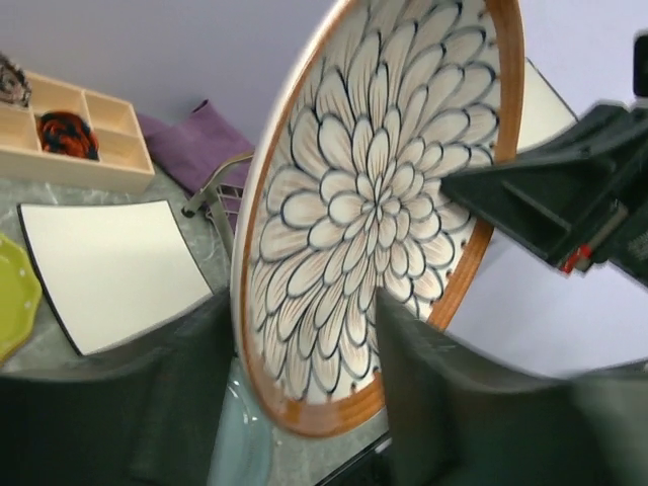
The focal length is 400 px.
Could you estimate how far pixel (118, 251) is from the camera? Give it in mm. 547 millimetres
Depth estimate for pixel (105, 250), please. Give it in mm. 534 millimetres
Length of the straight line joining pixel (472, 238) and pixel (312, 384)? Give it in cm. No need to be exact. 14 centimetres
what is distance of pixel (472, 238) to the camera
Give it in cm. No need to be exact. 25 centimetres
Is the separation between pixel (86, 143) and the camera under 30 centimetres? no
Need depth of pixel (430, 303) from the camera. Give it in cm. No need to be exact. 24 centimetres
